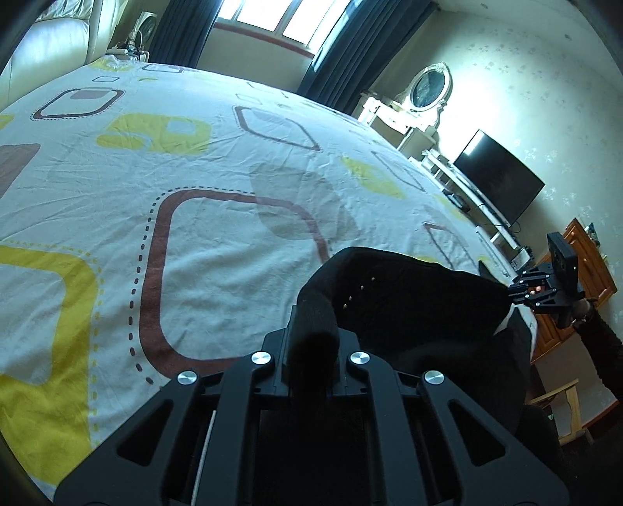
- the patterned bedsheet at <218, 163> distance from viewpoint (cm): 36.6
- pixel <240, 130> distance from lens (cm): 50.3
- pixel <249, 380> distance from lens (cm): 6.8
- pixel <286, 71> distance from viewpoint (cm): 247.8
- distance from camera to pixel <141, 354> (cm): 14.2
